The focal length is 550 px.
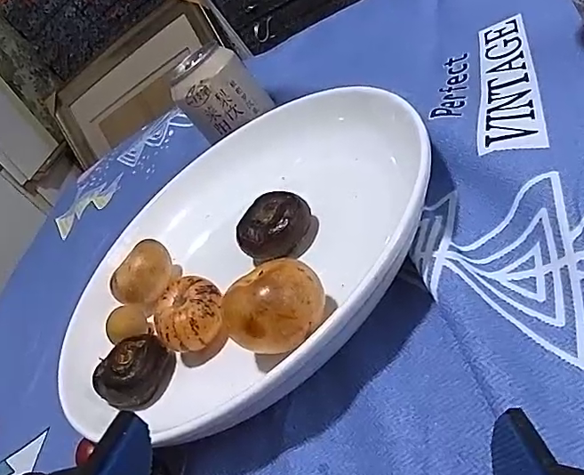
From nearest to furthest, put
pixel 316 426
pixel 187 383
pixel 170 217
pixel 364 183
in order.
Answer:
pixel 316 426
pixel 187 383
pixel 364 183
pixel 170 217

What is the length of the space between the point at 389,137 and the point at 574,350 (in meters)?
0.165

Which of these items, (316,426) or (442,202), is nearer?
(316,426)

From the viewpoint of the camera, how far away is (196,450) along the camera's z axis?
0.244 meters

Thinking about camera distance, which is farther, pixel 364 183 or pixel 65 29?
pixel 65 29

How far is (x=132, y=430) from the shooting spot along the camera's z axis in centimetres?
10.3

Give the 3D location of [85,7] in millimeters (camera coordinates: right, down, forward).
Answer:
(-634, -707, 1490)

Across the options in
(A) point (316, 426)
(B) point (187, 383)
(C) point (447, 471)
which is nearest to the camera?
(C) point (447, 471)

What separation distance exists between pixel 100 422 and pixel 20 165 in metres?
1.521

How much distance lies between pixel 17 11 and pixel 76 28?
0.242 meters

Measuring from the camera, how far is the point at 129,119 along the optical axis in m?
1.524

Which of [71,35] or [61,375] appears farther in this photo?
[71,35]

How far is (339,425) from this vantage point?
0.209 metres

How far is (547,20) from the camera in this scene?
0.326 metres

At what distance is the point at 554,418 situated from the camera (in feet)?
0.488

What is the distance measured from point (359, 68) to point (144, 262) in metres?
0.234

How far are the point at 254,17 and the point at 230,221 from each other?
1168 millimetres

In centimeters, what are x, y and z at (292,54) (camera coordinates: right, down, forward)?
(-0.1, -18.8, 54.2)

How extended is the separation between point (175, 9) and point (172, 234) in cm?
110.9

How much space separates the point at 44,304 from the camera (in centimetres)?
51.9

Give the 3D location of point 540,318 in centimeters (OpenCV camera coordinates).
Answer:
(9.1, 2.9, 18.4)

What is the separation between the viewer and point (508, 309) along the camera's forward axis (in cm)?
19.2

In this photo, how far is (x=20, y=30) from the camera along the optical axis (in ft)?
5.212
